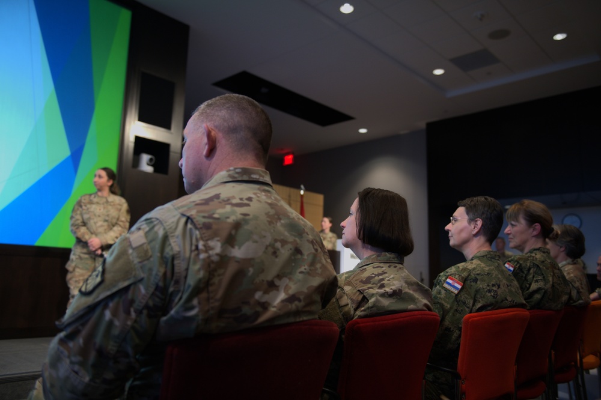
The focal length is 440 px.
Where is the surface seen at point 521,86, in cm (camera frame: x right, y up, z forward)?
(337, 173, 670)

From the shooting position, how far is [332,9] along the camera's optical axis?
16.4 ft

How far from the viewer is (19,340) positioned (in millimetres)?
3736

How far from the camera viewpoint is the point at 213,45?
5809mm

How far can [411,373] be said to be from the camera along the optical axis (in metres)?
1.30

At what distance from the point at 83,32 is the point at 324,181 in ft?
22.0

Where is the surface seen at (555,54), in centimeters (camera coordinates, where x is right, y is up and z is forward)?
(340, 195, 587)

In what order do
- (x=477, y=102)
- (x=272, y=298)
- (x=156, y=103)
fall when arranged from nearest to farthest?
1. (x=272, y=298)
2. (x=156, y=103)
3. (x=477, y=102)

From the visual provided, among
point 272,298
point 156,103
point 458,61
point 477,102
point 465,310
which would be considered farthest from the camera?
point 477,102

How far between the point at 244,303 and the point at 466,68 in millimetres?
6407

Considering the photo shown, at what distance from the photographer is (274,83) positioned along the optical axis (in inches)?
276

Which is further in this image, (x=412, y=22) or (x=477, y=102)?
(x=477, y=102)

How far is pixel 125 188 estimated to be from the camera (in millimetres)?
4465

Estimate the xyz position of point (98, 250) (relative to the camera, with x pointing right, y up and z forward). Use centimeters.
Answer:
(-182, -46, 396)

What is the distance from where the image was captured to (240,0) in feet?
15.7

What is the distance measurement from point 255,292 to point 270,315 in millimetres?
52

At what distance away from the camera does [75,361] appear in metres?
0.76

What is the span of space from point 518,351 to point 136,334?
1768 millimetres

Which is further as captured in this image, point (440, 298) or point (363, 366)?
point (440, 298)

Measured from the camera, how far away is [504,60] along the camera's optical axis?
6.07 metres

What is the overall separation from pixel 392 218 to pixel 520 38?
500 centimetres

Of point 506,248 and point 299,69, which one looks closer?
point 299,69

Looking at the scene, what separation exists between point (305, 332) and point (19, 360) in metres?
2.73
